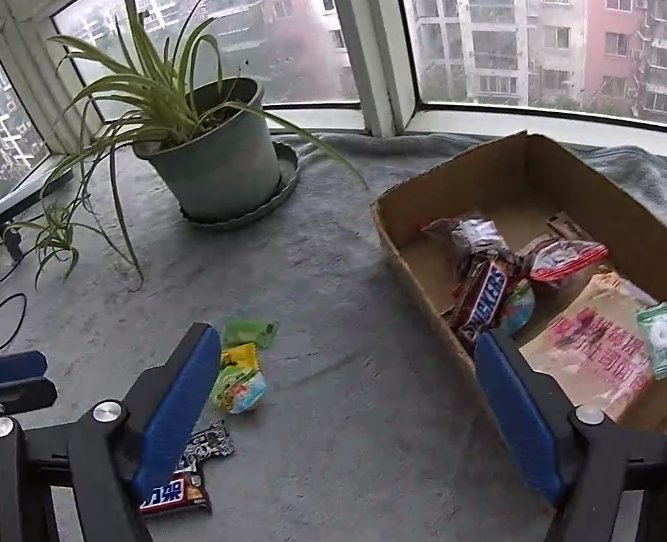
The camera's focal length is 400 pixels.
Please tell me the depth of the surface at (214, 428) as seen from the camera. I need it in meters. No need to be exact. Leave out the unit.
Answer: 0.27
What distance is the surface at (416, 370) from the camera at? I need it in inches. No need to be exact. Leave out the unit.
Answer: 11
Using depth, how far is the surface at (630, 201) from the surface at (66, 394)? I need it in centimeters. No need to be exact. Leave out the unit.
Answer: 53
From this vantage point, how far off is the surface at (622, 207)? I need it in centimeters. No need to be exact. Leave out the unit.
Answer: 24
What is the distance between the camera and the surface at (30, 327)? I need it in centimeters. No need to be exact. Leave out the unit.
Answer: 41
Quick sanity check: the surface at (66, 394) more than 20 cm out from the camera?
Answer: yes
